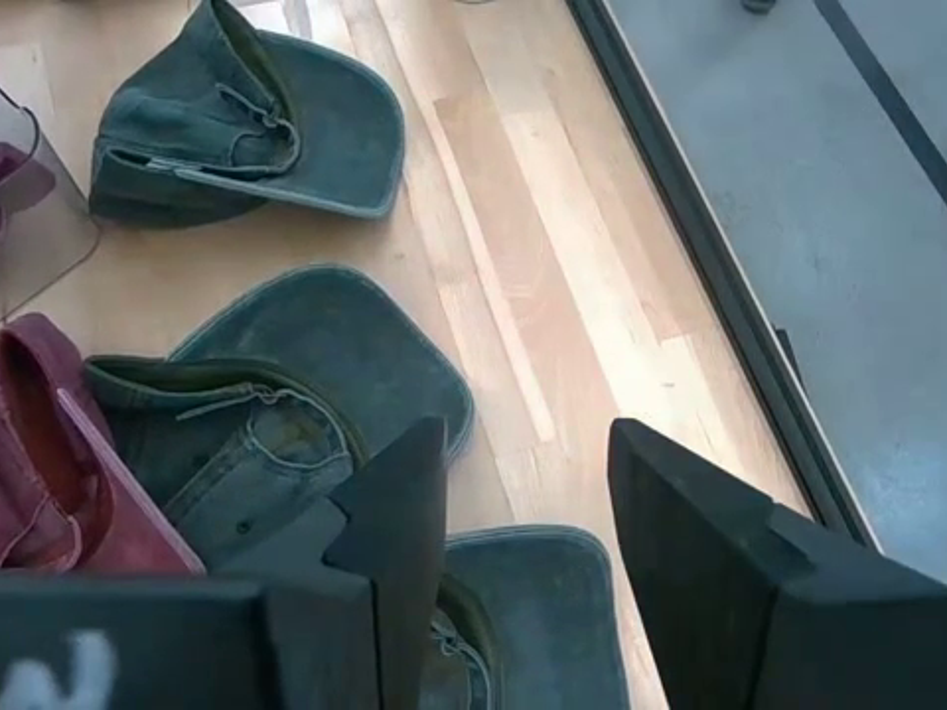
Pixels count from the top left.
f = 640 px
Input: Direction in the image for moving the brim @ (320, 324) to the maroon hat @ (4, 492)? Answer up or down.
Output: Down.
Input: State whether the fingertips appear to the right or left of the maroon hat in the image.
Output: Right.
Input: In the frame, is the brim right or left of the jaws?
Output: Left.
